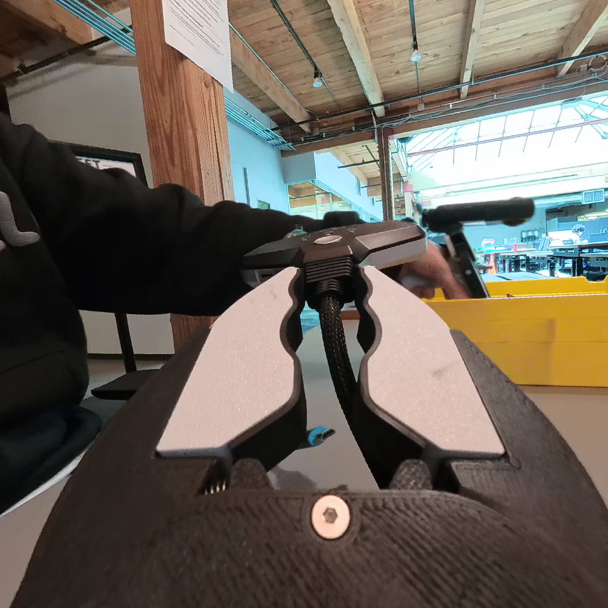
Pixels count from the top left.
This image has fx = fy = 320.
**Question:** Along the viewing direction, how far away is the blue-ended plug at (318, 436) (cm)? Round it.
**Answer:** 29

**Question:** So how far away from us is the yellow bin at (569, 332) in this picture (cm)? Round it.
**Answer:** 32

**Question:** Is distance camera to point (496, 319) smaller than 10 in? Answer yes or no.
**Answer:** no

